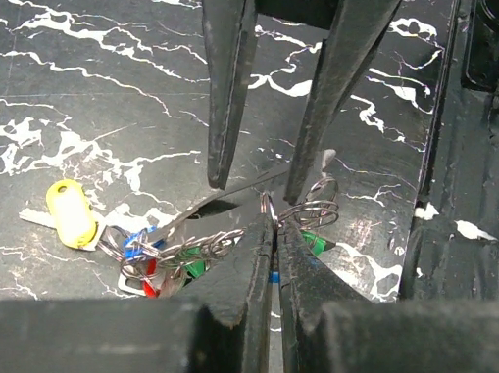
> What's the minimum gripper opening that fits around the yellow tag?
Approximately 2.3 cm.
